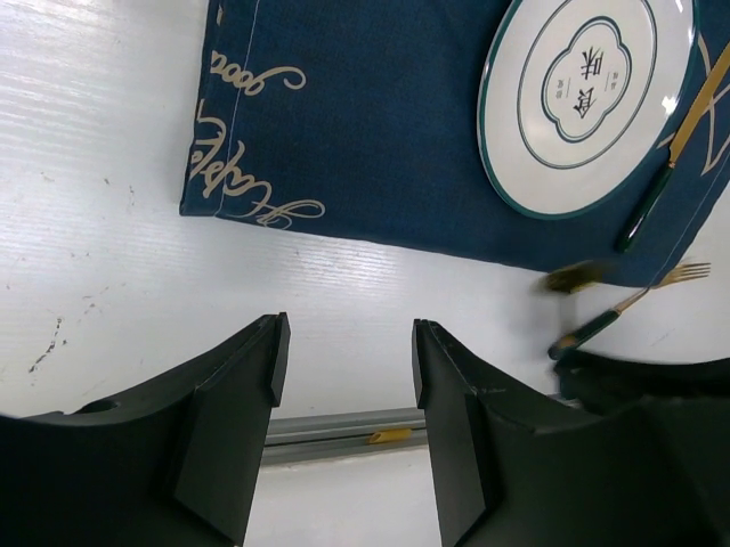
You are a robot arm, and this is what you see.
Prompt: Any idea how far the spot at column 621, row 121 is from the spot at column 13, row 277 (inches)? Answer in JSON.
Response: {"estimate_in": 15.8}

Prompt: Next: the spot at column 256, row 48 or the spot at column 503, row 218, which is closer to the camera? Answer in JSON.
Response: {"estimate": "spot at column 256, row 48"}

Prompt: In this picture, how far from the camera is the spot at column 587, row 132 (inches)? Answer in JSON.
Response: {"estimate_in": 12.7}

Prompt: The spot at column 621, row 121 and the spot at column 704, row 349: how much farther off is the second one (inches)? Answer in JSON.
Response: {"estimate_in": 10.4}

Prompt: Next, the distance between the spot at column 426, row 127 and the spot at column 503, row 218. (in inches) Answer in JSON.
Response: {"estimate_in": 3.7}

Prompt: Find the distance between the spot at column 13, row 277 and the camera. (in inches) Answer in JSON.
Response: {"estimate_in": 8.9}

Prompt: What's the camera's distance to the spot at column 426, row 127 (inches)? Answer in JSON.
Response: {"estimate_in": 10.6}

Prompt: how far apart the spot at column 256, row 48 and the spot at column 704, row 349
(in inches) Answer in JSON.
Response: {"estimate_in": 26.2}

